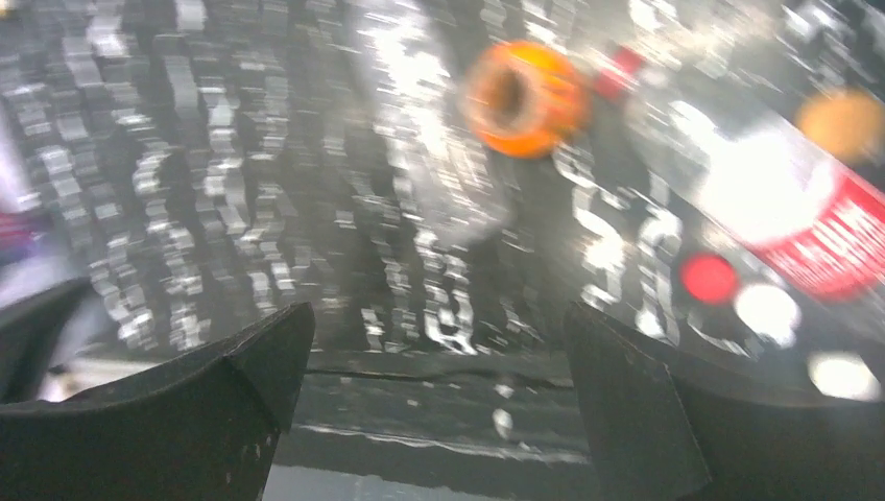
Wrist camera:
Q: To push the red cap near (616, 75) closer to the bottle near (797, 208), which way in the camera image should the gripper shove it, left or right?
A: right
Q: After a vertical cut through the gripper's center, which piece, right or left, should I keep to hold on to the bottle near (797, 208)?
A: right
